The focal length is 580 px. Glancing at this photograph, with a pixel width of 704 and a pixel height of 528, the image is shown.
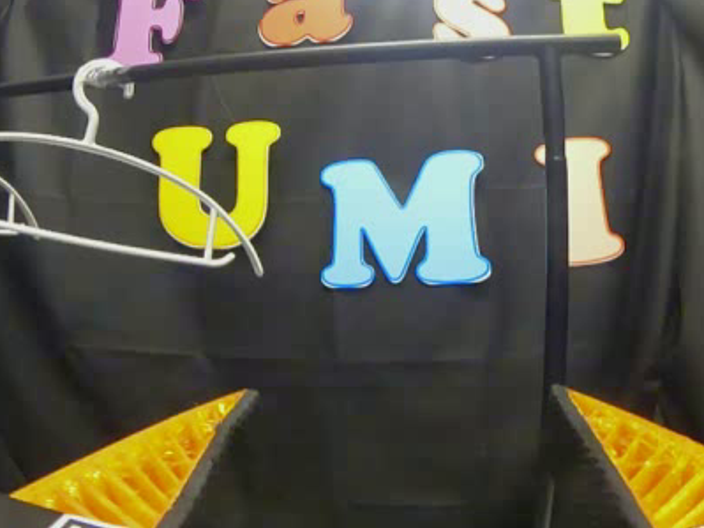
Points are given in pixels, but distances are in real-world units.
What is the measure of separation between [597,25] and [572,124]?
0.953 feet

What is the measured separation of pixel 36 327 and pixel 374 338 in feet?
2.507

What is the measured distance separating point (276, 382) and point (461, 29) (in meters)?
0.945

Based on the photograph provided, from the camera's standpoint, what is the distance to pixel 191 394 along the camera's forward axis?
1135 mm

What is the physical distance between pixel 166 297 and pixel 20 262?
0.380 m

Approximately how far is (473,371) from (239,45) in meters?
0.967

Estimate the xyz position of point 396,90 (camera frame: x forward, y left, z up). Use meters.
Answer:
(1.140, -0.091, 0.414)

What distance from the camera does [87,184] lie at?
1202 mm

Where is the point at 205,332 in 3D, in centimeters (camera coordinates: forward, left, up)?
(113.6, 30.1, -16.8)

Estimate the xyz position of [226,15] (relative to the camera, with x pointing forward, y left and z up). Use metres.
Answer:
(1.217, 0.319, 0.664)

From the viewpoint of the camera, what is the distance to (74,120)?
122.4 cm

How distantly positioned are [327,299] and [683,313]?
69.2 cm

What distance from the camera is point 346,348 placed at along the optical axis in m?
1.116

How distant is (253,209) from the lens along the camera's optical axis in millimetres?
1156

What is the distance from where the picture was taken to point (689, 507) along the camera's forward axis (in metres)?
0.095

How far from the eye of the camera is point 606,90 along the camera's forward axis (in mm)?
1048

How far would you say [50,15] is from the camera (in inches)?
48.68

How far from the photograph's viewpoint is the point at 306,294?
112.9 centimetres
